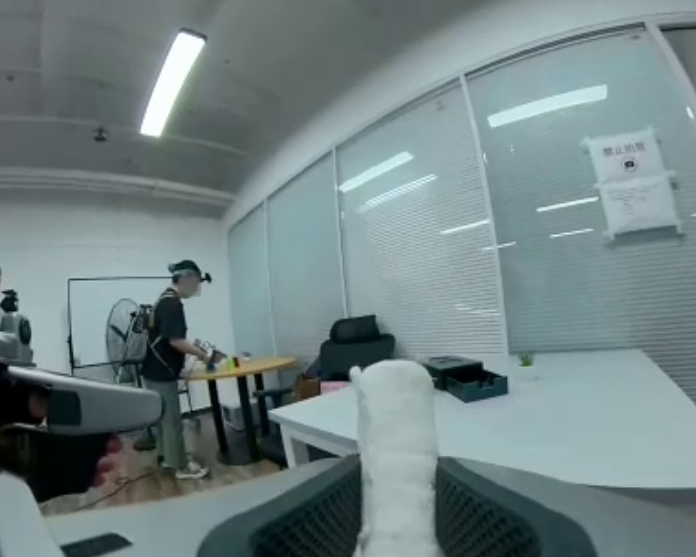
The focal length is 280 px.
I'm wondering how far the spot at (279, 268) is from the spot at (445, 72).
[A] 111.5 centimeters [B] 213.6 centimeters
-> B
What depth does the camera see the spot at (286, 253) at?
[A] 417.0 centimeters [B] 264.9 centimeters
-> B
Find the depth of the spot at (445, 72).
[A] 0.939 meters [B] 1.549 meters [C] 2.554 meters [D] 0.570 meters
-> B
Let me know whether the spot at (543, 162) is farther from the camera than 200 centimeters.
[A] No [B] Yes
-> A
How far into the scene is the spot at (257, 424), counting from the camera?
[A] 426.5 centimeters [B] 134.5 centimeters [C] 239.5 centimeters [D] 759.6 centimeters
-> C
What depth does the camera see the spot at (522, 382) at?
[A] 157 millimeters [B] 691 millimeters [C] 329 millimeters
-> B
